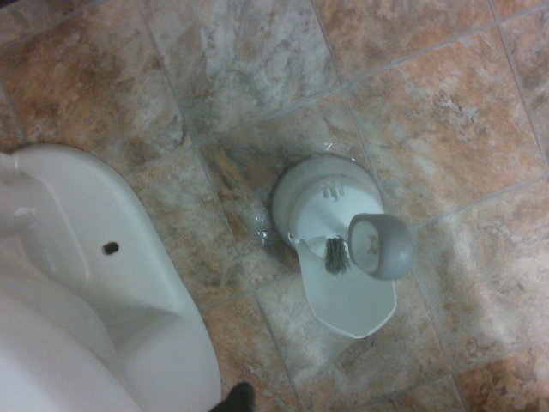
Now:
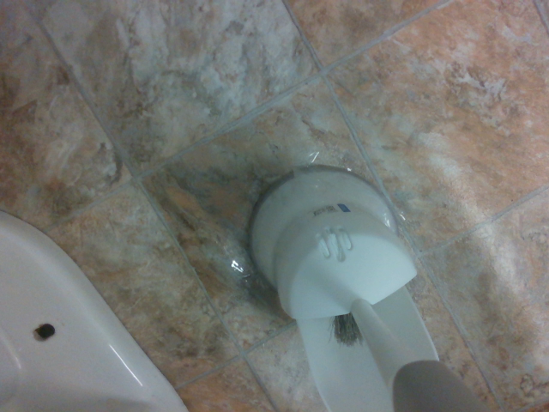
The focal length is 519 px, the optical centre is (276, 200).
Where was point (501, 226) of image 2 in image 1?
[462, 216]
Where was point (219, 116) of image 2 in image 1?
[262, 107]
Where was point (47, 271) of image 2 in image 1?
[121, 202]
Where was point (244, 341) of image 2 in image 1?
[256, 279]
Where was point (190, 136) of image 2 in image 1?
[239, 119]
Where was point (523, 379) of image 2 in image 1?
[469, 342]
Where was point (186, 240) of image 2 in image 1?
[224, 196]
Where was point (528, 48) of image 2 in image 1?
[498, 87]
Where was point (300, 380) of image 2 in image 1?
[295, 317]
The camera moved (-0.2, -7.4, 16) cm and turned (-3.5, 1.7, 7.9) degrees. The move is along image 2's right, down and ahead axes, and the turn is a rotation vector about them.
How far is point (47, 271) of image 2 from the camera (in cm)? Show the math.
Same point in image 1: (121, 202)
Lens distortion: small
Corrected for the turn = (121, 202) rotated by (3.5, -1.7, -7.9) degrees = (104, 193)
Shift in y = 193 − 271 = -78 px
Pixels from centre = 193 − 200 = -7 px
Depth = (focal length × move down − pixels from centre × move ahead) / shift = (519 × (-7.4) − (-7) × 16) / (-78) = (-3840.6 − (-112)) / (-78) = -3728.6 / (-78) = 47.8 cm
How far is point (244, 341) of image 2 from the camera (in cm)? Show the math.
Same point in image 1: (256, 279)
Lens distortion: small
Corrected for the turn = (256, 279) rotated by (3.5, -1.7, -7.9) degrees = (250, 250)
Shift in y = 250 − 341 = -91 px
Pixels from centre = 250 − 200 = 50 px
Depth = (focal length × move down − pixels from centre × move ahead) / shift = (519 × (-7.4) − 50 × 16) / (-91) = (-3840.6 − 800) / (-91) = -4640.6 / (-91) = 51.0 cm
